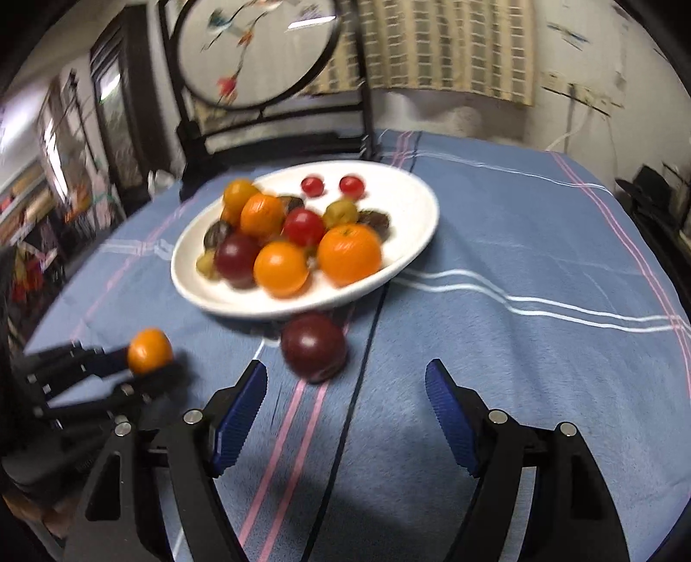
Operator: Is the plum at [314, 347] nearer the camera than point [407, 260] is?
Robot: yes
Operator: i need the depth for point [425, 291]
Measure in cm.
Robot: The depth is 19.2 centimeters.
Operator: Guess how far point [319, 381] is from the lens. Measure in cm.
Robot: Its depth is about 15.4 centimeters.
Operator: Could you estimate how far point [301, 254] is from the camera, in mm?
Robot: Its depth is about 180 millimeters.
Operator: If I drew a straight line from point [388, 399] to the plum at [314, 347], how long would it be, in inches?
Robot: I'd say 2.0 inches.
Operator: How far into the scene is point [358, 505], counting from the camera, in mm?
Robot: Point [358, 505] sits about 101 millimeters away.
